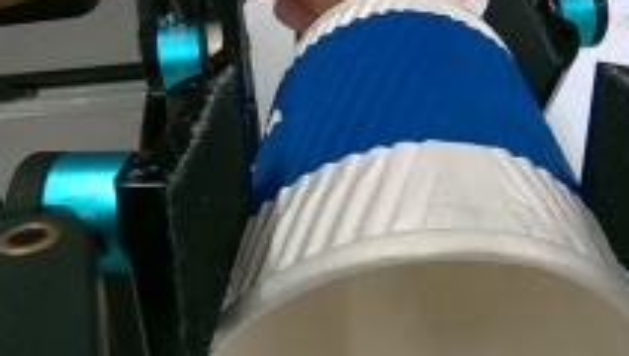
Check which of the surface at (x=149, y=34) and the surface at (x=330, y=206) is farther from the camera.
the surface at (x=149, y=34)
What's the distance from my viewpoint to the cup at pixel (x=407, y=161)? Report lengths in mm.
89 mm
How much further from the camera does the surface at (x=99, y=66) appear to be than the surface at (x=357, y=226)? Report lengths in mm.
1677 mm
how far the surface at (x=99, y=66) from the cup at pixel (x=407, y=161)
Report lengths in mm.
1792 mm
